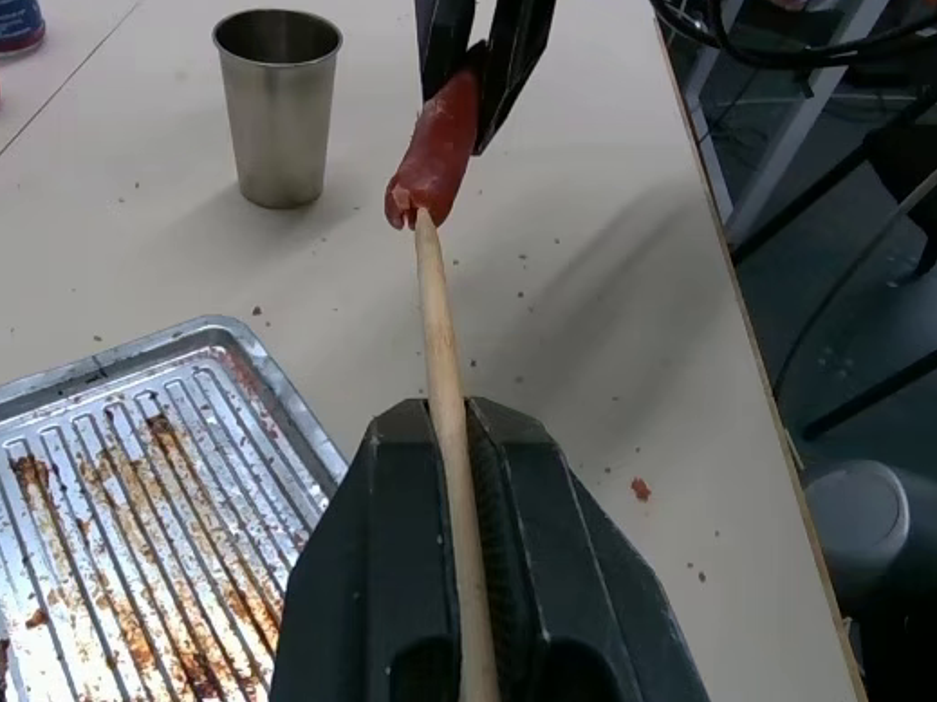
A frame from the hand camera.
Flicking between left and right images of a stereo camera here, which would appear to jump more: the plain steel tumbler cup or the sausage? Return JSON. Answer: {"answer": "the sausage"}
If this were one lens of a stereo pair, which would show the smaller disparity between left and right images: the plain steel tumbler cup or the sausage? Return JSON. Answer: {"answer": "the plain steel tumbler cup"}
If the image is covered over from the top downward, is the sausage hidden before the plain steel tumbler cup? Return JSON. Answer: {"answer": "no"}
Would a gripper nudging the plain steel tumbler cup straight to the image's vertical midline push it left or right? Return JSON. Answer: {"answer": "right"}
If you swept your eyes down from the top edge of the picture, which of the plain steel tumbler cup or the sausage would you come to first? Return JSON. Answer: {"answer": "the plain steel tumbler cup"}
